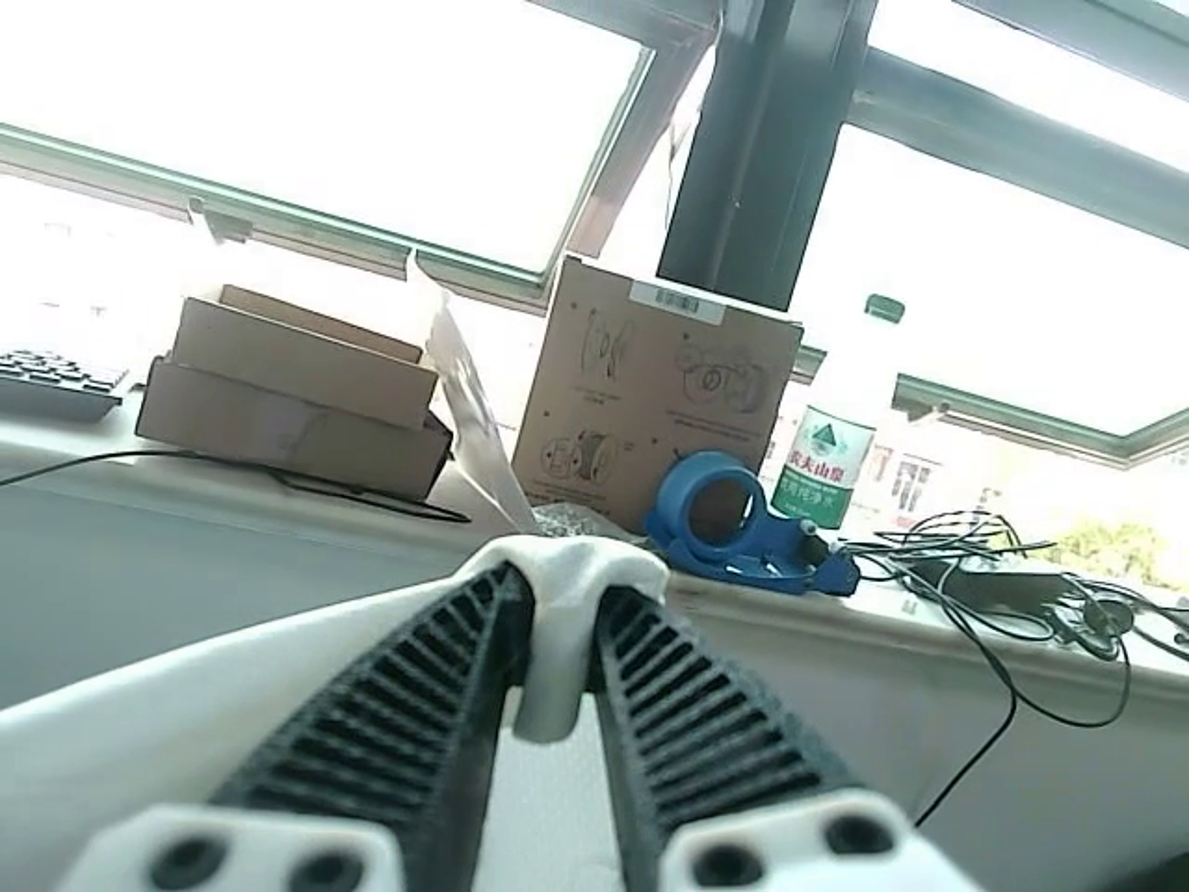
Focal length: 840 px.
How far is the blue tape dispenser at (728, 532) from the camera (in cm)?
58.5
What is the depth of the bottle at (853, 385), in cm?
62.8
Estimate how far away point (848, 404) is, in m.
0.64
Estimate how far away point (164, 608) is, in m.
0.53
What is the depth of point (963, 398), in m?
1.21
